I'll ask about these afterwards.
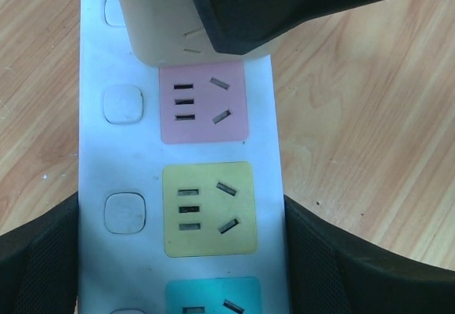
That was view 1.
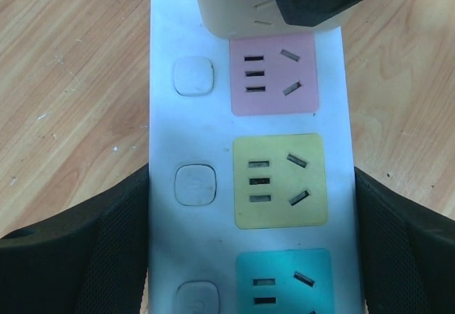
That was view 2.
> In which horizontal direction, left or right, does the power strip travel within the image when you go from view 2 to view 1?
left
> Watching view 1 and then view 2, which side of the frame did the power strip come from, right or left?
left
